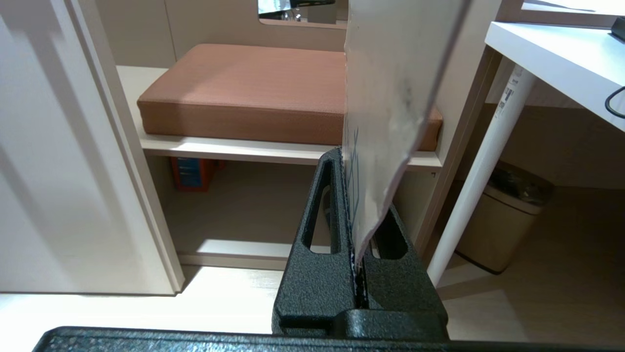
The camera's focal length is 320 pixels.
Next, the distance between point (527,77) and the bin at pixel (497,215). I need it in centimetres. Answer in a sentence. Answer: I get 50.4cm.
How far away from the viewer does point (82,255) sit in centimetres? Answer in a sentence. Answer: I'd estimate 76.3cm.
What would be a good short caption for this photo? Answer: Black gripper holding a thin sheet near a cushioned bench
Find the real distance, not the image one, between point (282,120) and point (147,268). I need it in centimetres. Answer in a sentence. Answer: It comes to 51.2cm.
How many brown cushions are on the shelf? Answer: Just one
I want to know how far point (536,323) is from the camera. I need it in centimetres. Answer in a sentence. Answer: That's 87.7cm.
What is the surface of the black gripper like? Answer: It has a fine, grainy, speckled texture.
